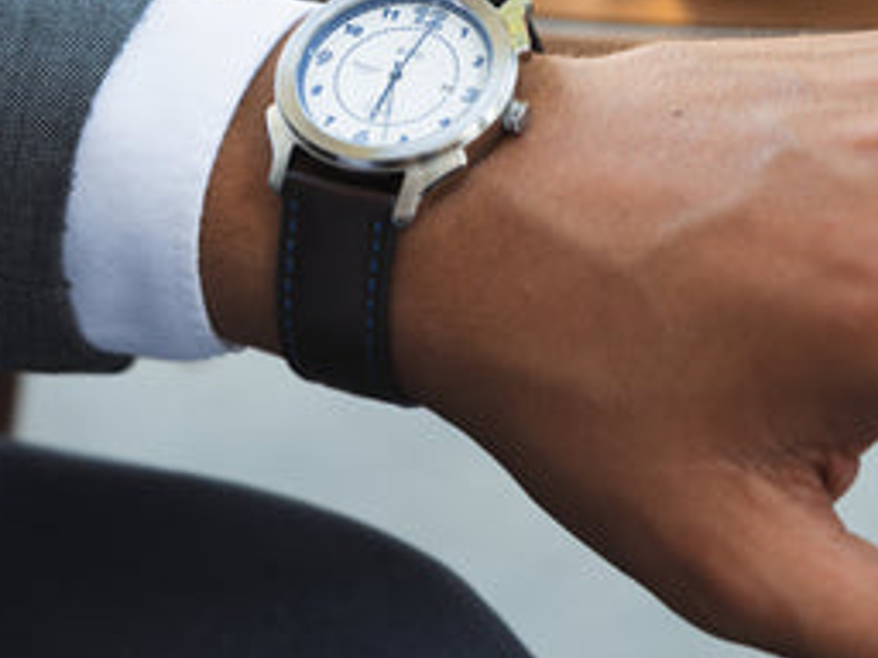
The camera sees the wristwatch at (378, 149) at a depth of 59.6 centimeters.
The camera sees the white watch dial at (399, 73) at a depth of 61.1 centimeters.
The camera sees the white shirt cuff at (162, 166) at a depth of 61.5 centimeters.
